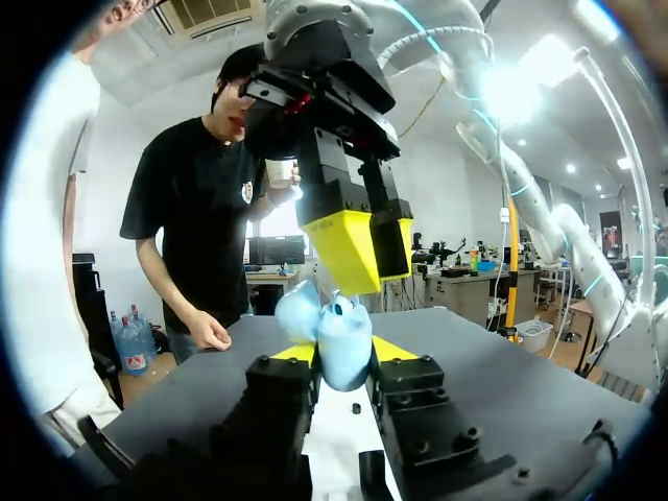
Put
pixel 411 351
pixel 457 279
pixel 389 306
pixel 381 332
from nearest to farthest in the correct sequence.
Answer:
pixel 411 351
pixel 381 332
pixel 457 279
pixel 389 306

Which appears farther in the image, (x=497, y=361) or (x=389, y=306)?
(x=389, y=306)

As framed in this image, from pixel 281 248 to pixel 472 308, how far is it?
1.961 meters

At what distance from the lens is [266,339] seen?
0.475 metres

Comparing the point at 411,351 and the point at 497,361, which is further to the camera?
the point at 411,351

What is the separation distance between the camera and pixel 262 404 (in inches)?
2.40

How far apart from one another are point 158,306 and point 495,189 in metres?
4.841

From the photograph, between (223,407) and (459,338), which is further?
(459,338)

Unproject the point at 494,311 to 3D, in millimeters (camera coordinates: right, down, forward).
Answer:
(1223, 457, 1443)

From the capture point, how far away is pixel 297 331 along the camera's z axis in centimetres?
10.2

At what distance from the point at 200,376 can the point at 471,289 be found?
166.1cm

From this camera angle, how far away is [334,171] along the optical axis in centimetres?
9.3

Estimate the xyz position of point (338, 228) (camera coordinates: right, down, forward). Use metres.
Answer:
(-0.002, -0.011, 0.086)

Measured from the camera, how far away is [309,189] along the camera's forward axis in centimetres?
9.1

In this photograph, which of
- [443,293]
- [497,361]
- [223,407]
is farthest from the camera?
[443,293]

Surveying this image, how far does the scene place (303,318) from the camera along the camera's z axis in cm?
10.3

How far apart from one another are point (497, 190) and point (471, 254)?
1.958m

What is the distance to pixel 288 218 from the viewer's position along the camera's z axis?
2865 mm

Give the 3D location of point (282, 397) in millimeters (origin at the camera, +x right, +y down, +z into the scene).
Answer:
(-23, 53, 67)

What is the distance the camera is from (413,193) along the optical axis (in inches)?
108.05

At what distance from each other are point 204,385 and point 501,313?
1.954m

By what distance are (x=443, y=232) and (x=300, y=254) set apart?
1.870 meters

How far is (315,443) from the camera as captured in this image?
162 mm
